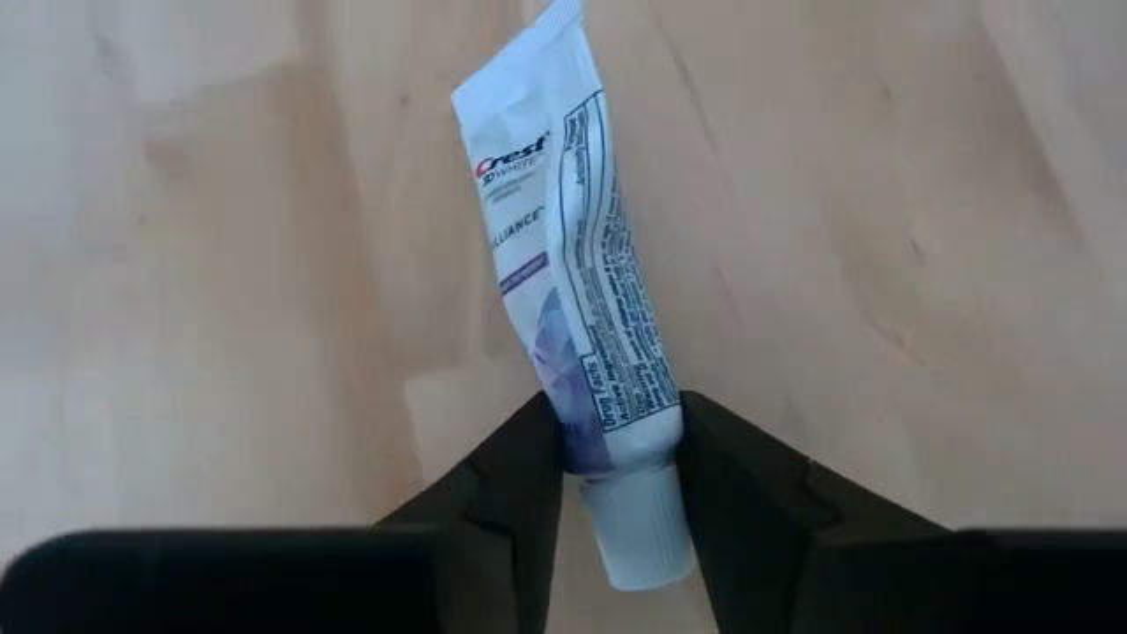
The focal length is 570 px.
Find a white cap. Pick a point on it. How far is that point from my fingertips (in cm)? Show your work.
Where the fingertips would meet: pixel (621, 421), depth ≈ 11.0 cm
White cap: pixel (640, 530), depth ≈ 8.8 cm
Ahead = object depth - fingertip depth = 8.8 - 11.0 = -2.2 cm
Right of the fingertips ≈ 0.1 cm
Down from the fingertips ≈ 1.3 cm
Total distance = sqrt(ahead^2 + right^2 + down^2) = sqrt((-2.2)^2 + 0.1^2 + 1.3^2) = 2.6 cm
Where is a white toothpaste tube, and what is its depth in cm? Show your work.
Pixel: (564, 229)
Edge pixels: (514, 37), (647, 588)
Size in the image = sqrt((647 - 514)^2 + (588 - 37)^2) = 567 px
Actual size ≈ 9.5 cm
Distance from the camera = focal length * actual size / size in the image = 570 * 9.5 / 567 = 9.6 cm
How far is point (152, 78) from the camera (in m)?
0.13
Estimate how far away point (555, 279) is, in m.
0.09
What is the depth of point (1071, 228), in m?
0.11
